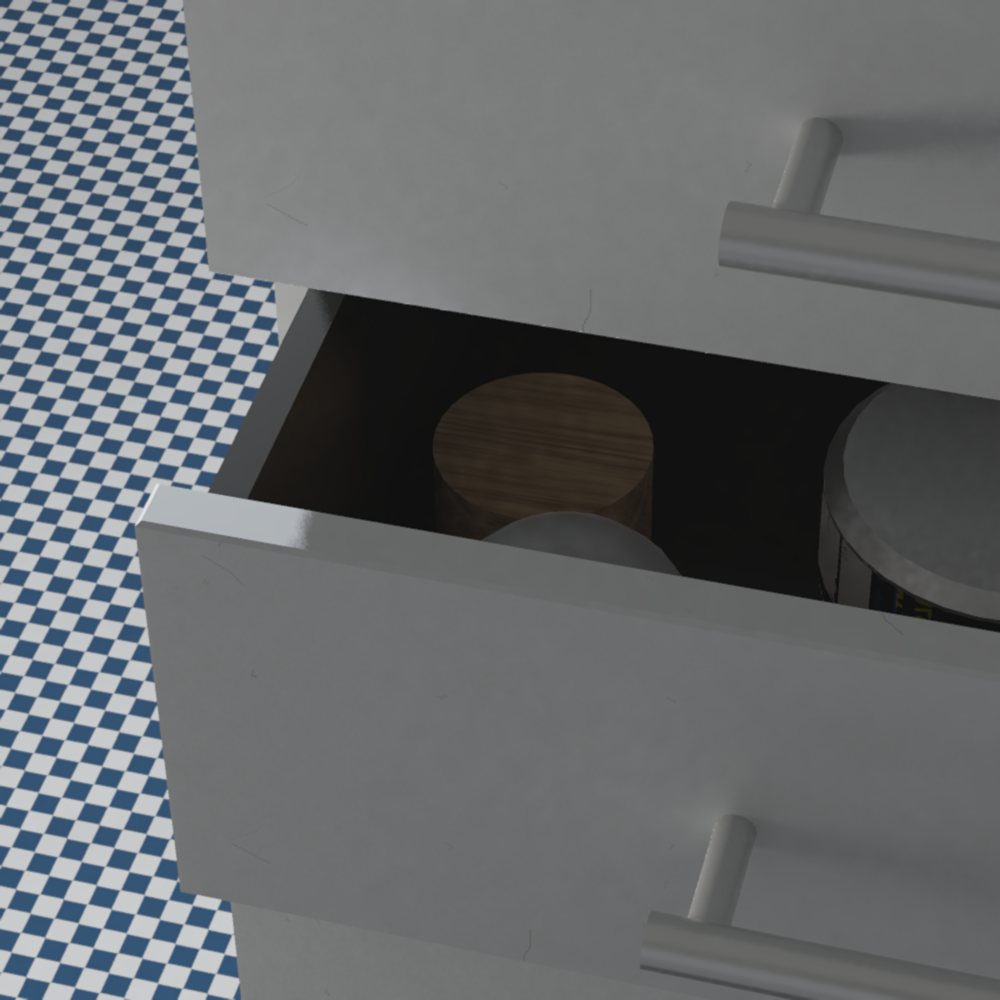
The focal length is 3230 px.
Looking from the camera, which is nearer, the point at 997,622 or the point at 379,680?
the point at 379,680

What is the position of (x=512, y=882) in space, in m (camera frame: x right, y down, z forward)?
(0.002, 0.075, 0.630)

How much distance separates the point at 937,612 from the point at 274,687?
0.488 ft

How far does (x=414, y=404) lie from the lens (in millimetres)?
744

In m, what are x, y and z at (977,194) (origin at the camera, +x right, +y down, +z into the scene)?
(0.081, -0.052, 0.549)

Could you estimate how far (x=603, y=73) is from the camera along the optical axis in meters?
0.553

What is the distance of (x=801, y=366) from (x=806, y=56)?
68mm

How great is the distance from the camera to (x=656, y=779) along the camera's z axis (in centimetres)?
59.9

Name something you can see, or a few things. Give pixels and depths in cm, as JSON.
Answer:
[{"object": "cylinder", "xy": [541, 455], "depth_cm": 71.5}]

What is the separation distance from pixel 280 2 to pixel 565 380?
0.622 feet

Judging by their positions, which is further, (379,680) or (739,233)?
(379,680)

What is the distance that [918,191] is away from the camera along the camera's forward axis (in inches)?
21.73

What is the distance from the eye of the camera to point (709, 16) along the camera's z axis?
0.539 metres

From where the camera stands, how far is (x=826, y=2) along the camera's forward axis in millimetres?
531

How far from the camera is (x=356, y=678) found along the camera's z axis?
1.975ft

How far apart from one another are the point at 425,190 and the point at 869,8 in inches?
3.67

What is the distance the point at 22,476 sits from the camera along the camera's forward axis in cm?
267.9
